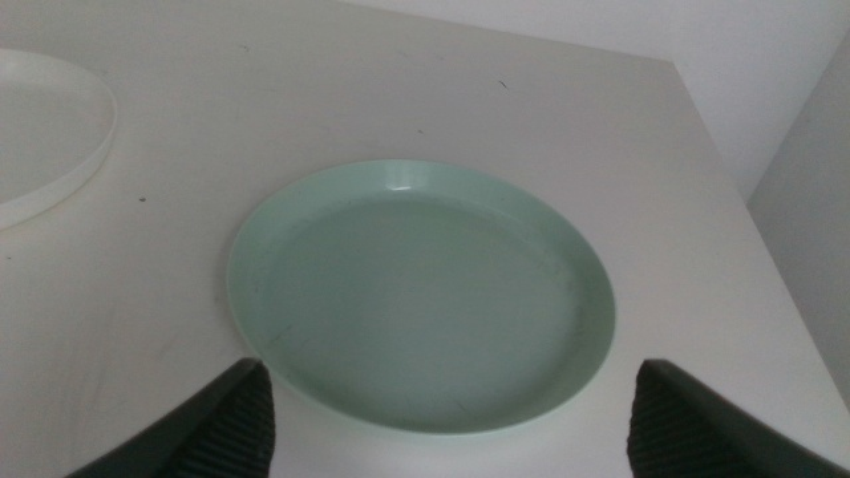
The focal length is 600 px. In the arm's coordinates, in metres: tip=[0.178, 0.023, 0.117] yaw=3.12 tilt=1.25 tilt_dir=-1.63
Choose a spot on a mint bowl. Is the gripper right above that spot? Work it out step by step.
Mint bowl: pixel (419, 292)
Going straight down, the gripper lands: below the picture
Gap right in the picture ≈ 0.004 m
Gap up in the picture ≈ 0.153 m
Picture right, in the arm's axes = (cos(yaw), sin(yaw)) = (cos(3.12), sin(3.12)) = (-1.000, 0.022)
Picture up, in the arm's axes = (-sin(yaw), cos(yaw)) = (-0.022, -1.000)
Move = gap right × picture right + gap up × picture up = 0.004 × (-1.000, 0.022) + 0.153 × (-0.022, -1.000) = (-0.007, -0.153) m
Goal = tip + move = (0.178, 0.023) + (-0.007, -0.153) = (0.171, -0.130) m
Distance to move = √((-0.007)² + (-0.153)²) = 0.153 m
Lined up (within 0.02 m)? 0.153 ≥ 0.02, so no
